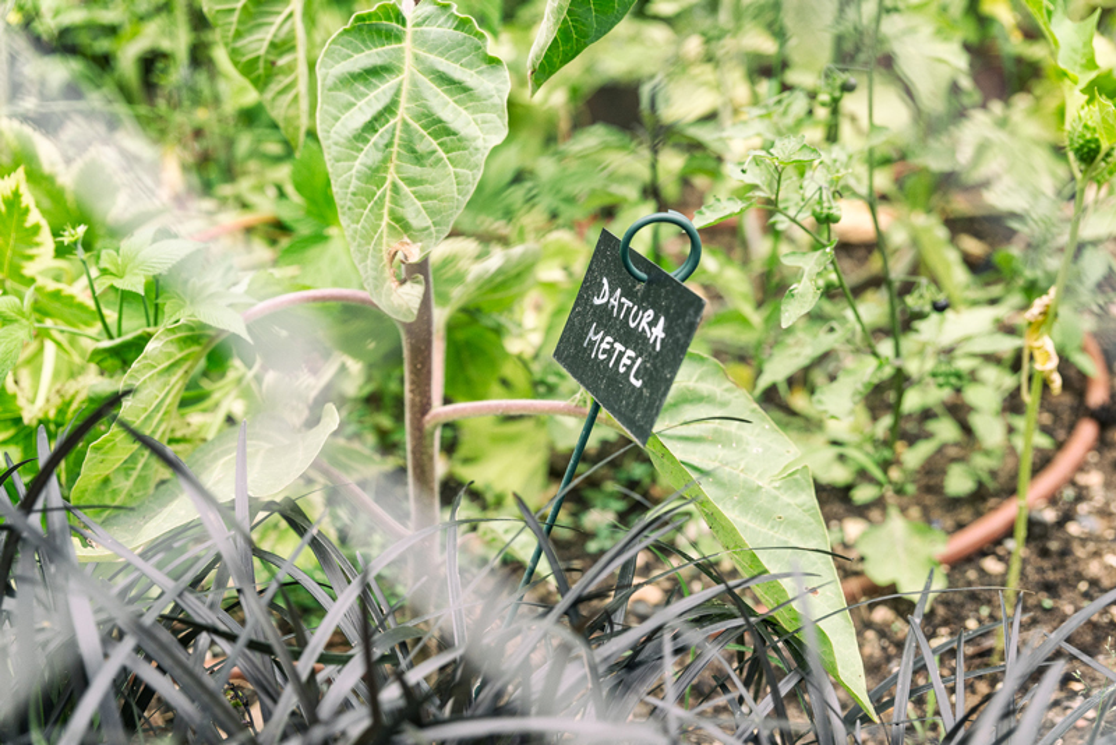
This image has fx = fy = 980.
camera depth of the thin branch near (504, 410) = 55.2 centimetres
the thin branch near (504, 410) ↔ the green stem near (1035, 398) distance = 32.5 centimetres
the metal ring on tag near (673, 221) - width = 3.7 centimetres
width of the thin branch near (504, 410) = 1.0 centimetres
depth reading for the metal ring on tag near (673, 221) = 43.4 centimetres
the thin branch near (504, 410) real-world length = 10.3 centimetres
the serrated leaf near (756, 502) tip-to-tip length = 20.2 centimetres
